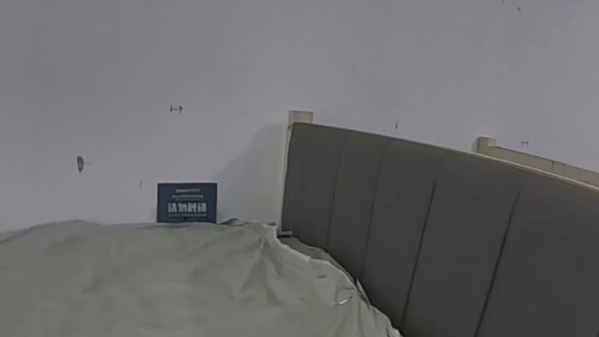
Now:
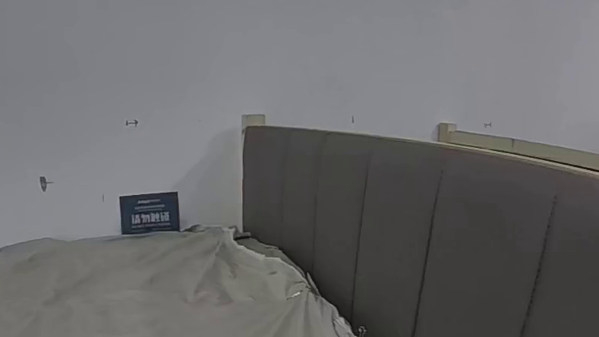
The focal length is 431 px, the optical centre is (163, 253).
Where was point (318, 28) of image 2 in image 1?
[370, 30]
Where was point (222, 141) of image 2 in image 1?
[266, 135]
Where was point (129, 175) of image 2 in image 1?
[168, 163]
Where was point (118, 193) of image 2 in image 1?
[156, 180]
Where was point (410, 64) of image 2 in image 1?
[456, 75]
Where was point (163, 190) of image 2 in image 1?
[203, 181]
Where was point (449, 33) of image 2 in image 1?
[496, 48]
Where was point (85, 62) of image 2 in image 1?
[133, 43]
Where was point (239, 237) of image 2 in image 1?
[281, 235]
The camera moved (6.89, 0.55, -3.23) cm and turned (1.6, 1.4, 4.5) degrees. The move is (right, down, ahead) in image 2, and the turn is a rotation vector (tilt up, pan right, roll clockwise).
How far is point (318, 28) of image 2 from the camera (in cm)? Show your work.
Match in image 1: (370, 30)
Lens distortion: too large to triangulate
Depth: about 121.1 cm
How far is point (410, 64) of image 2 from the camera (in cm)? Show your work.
Match in image 1: (456, 75)
Lens distortion: too large to triangulate
Depth: about 129.4 cm
